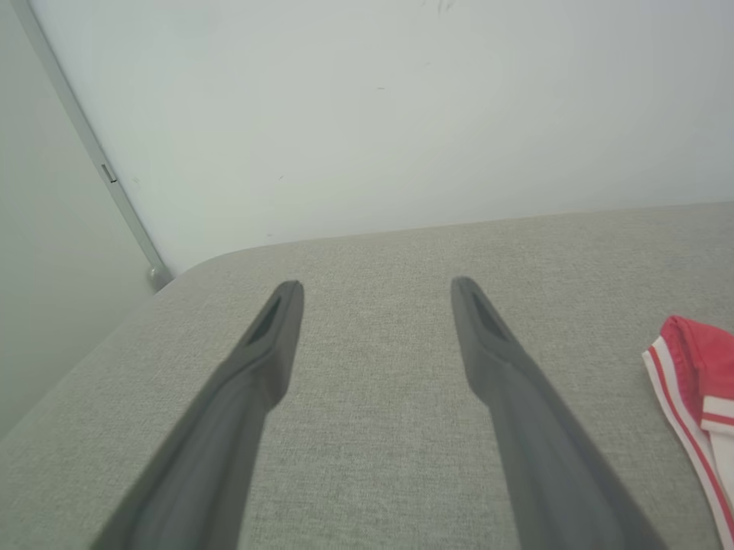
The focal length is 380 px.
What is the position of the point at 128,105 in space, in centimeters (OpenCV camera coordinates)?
(-43.3, -30.9, 68.3)

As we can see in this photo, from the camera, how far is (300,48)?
56.0cm

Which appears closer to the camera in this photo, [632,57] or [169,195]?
[632,57]

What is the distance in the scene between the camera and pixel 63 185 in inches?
26.73

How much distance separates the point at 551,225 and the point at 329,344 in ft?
0.921

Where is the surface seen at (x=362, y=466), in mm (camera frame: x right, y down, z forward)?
(-3, 108, 212)

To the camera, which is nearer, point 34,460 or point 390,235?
point 34,460

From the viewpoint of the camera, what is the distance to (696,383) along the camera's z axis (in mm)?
179

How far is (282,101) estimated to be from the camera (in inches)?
24.10

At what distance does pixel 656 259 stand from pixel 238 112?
0.640 metres

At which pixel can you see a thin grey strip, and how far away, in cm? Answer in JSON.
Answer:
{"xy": [98, 160], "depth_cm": 74.0}

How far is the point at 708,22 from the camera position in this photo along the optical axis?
0.419 metres

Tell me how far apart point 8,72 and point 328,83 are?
51.6 cm

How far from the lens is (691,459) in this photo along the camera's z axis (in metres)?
0.169

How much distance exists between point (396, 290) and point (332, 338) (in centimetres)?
7.8

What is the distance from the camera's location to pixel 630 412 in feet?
0.647

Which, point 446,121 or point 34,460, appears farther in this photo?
point 446,121

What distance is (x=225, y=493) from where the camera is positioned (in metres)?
0.065
